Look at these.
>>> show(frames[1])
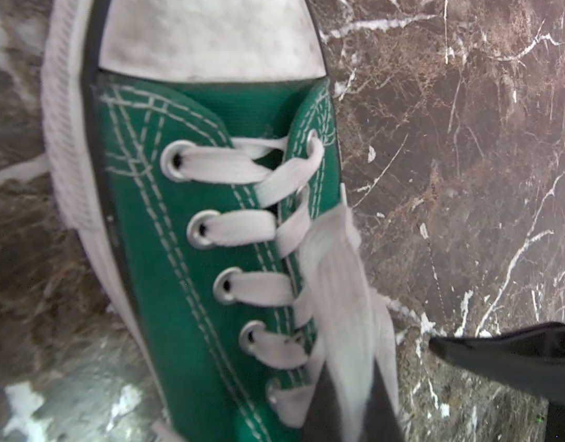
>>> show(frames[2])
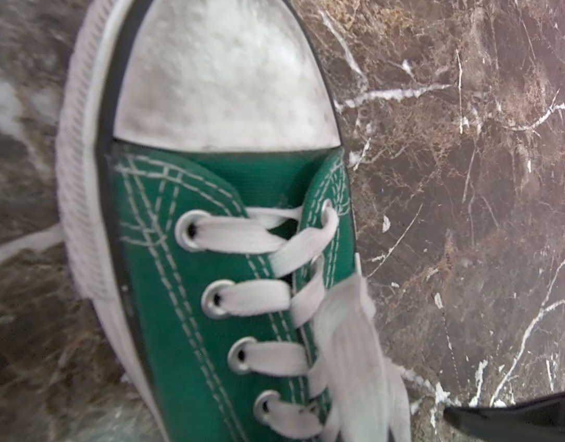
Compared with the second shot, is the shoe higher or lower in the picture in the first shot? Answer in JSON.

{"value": "higher"}

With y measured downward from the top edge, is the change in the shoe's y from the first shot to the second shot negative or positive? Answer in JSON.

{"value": "positive"}

